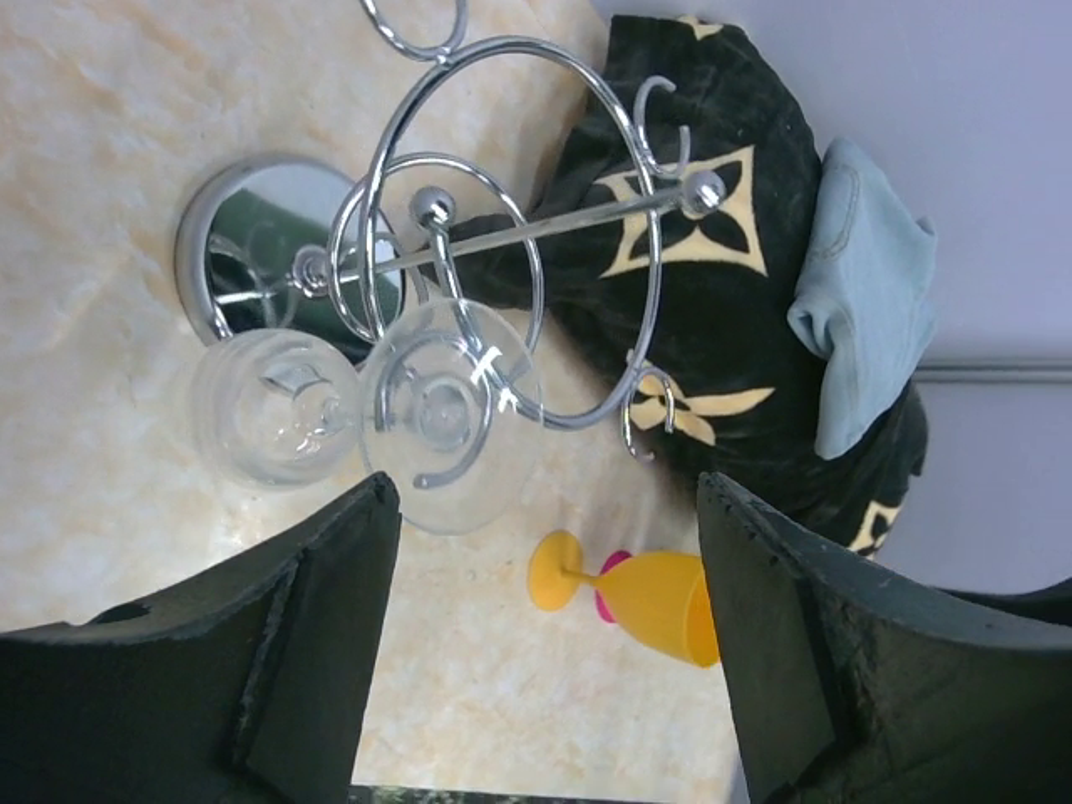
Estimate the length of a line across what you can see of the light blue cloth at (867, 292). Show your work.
Actual size ≈ 25.1 cm
Edge pixels: (829, 457), (892, 188)
Size in pixels = √((892 − 829)² + (457 − 188)²) = 276 px
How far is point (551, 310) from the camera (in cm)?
54.6
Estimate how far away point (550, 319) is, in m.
0.600
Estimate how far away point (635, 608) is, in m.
0.507
